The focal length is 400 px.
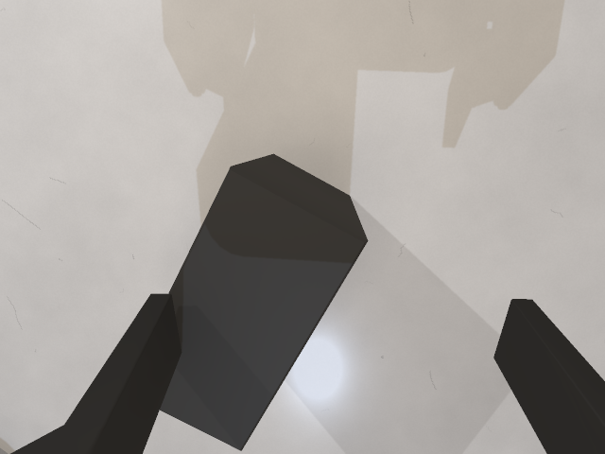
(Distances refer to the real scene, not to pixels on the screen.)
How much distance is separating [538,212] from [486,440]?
0.132 metres

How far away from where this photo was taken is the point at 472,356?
215 millimetres

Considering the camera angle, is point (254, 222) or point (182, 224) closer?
point (254, 222)

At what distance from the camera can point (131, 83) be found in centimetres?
19.4

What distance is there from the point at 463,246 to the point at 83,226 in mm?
199

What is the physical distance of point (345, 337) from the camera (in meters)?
0.217

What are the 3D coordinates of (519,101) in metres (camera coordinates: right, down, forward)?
(0.101, -0.059, 0.186)

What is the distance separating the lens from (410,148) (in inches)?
7.61

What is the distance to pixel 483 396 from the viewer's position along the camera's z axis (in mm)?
220

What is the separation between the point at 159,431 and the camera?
23.7 centimetres

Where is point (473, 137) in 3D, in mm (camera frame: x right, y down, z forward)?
(82, -43, 190)

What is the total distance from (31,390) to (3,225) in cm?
10.0

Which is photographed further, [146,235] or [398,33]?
[146,235]

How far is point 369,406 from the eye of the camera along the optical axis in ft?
0.739

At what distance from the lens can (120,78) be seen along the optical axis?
19.4 cm

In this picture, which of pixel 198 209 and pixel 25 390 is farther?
pixel 25 390

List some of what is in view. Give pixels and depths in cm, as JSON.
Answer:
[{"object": "box", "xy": [256, 292], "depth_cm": 11.5}]

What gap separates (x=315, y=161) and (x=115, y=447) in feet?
0.483
